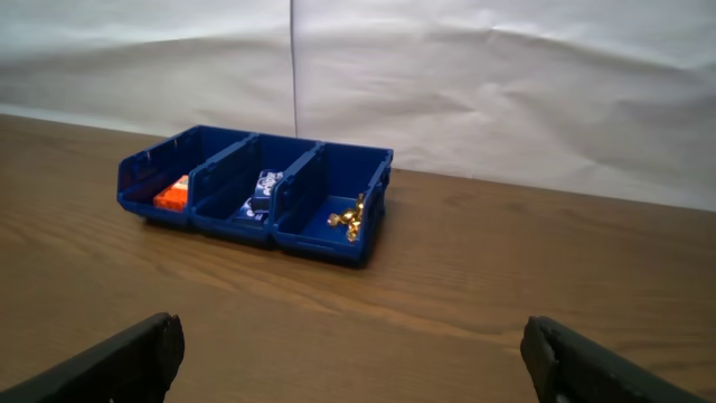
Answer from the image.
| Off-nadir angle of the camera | 61° |
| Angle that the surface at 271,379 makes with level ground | 0° |
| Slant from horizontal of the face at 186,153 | 88° |
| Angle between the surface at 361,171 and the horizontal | 90° |
